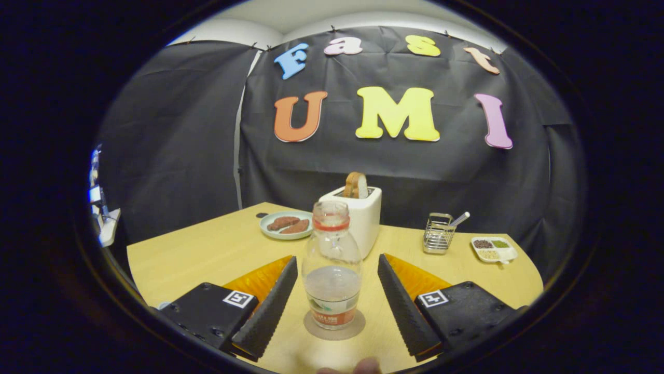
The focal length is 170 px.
Operator: I need to know: is pixel <299, 144> nearer the camera than pixel <423, 142> is?
Robot: No.
Operator: camera to pixel <402, 99> distance pls
Robot: Roughly 21.5 in from the viewpoint.
Operator: In three-dimensional space, how far apart are pixel <271, 234> and pixel <402, 99>?
Robot: Looks like 28.6 in.
Operator: Where along the depth axis is pixel <271, 234>, counting from the camera?
Robot: It's roughly 17.7 in from the lens.
Operator: Compare the depth of pixel <288, 189> and pixel <397, 138>; which is closer to the camera?
Robot: Pixel <397, 138> is closer.
Operator: depth from camera for pixel <374, 69>
Robot: Close to 22.3 in.
Operator: What is the Euclidean distance between pixel <423, 142> and pixel <288, 189>?
Robot: Straight line: 26.3 in.
